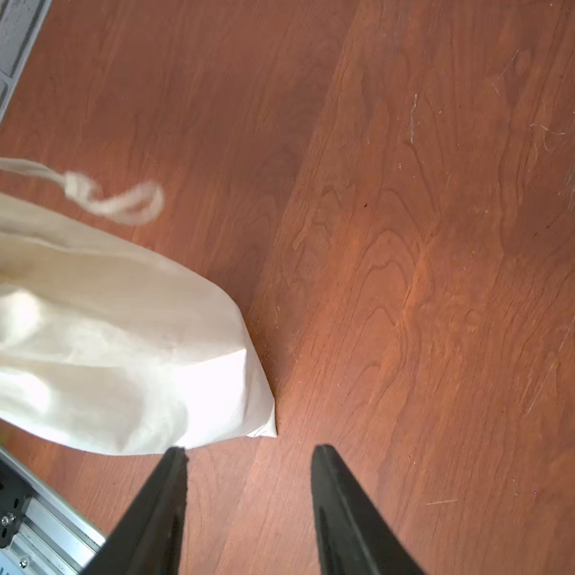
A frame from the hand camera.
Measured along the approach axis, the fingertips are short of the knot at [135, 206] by 36.2 centimeters.
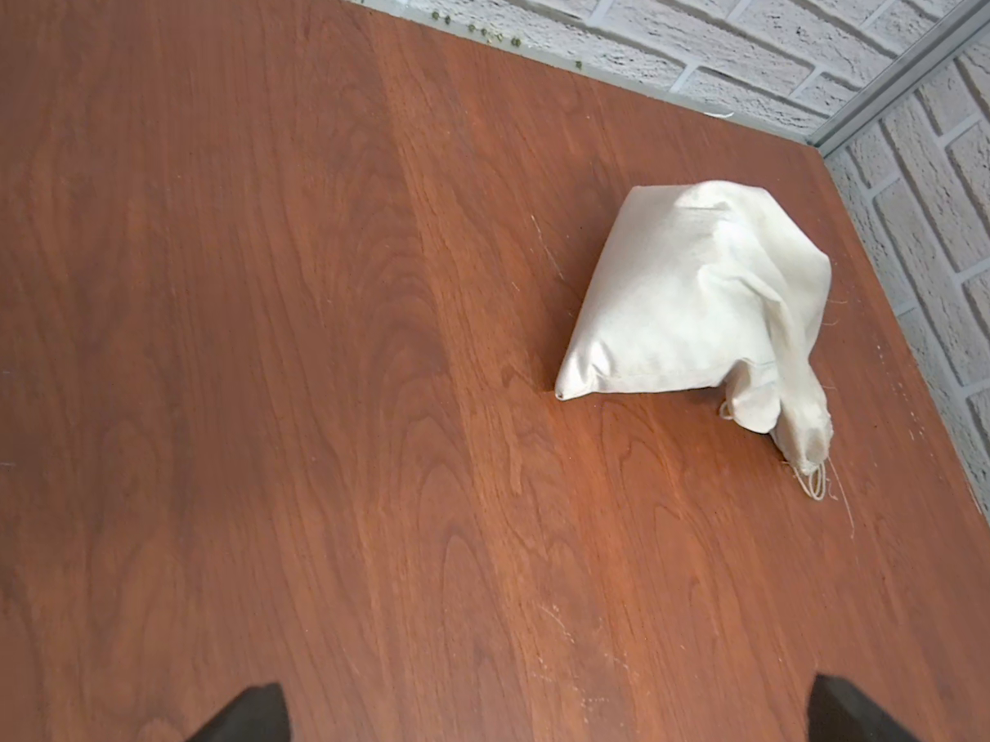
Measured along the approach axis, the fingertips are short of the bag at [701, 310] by 24.1 centimeters.
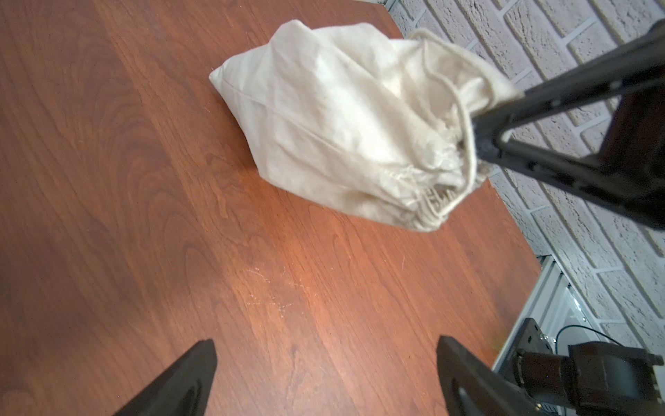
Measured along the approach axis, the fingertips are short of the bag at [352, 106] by 9.9 centimeters.
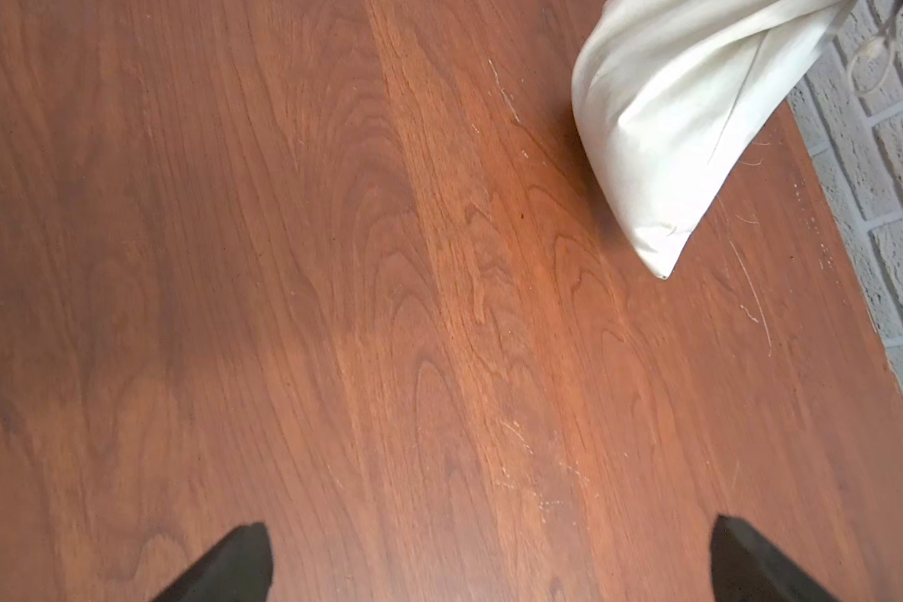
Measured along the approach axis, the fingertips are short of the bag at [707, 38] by 23.6 centimeters.
